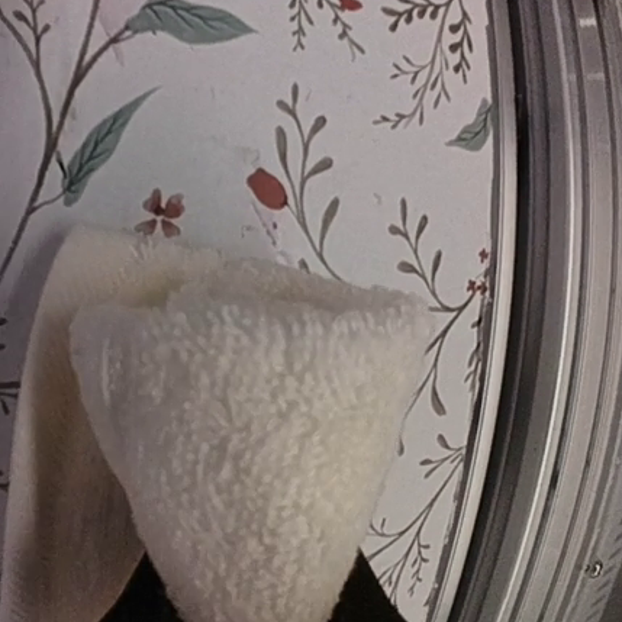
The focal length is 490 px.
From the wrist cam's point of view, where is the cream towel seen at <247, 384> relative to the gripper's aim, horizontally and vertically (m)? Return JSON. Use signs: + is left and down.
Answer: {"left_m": 0.001, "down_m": -0.047}
